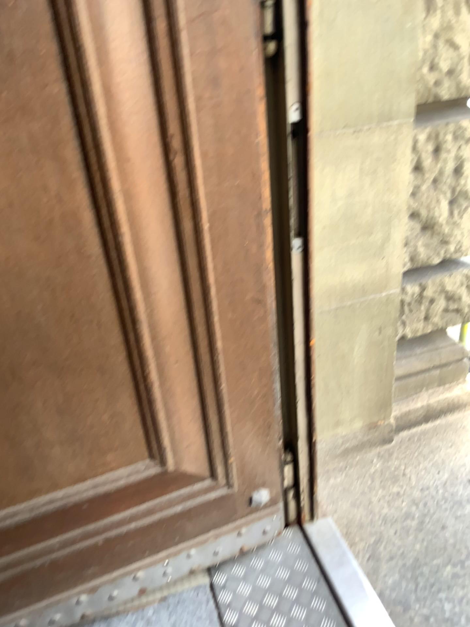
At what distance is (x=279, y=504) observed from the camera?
156cm

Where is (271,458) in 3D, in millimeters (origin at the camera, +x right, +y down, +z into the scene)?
(100, 409, 1447)

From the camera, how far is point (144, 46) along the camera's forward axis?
91cm

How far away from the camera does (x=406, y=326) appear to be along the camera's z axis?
1802 mm

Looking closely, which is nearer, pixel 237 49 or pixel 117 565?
pixel 237 49

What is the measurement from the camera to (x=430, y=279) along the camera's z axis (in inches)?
70.0

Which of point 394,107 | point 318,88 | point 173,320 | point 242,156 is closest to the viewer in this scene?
point 242,156

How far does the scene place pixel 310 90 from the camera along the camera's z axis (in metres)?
1.04

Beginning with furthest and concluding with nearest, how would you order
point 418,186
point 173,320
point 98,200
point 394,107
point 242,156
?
point 418,186 → point 394,107 → point 173,320 → point 242,156 → point 98,200

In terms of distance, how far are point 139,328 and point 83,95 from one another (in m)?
0.47

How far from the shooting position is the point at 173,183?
1023mm

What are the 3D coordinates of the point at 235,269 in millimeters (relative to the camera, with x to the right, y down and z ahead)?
(-2, -94, 1156)

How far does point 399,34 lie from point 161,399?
106 centimetres

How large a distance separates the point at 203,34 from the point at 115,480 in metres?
0.99

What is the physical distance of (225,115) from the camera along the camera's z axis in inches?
39.6

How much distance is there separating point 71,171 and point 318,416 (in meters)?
1.15

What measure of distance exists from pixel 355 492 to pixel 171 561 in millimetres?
650

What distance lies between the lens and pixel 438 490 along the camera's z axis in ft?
5.61

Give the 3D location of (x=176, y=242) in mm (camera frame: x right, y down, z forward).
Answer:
(-124, -144, 1076)

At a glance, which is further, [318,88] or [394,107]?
[394,107]

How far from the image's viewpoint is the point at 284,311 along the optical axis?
1325mm

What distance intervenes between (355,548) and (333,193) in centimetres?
104

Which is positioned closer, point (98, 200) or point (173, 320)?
point (98, 200)
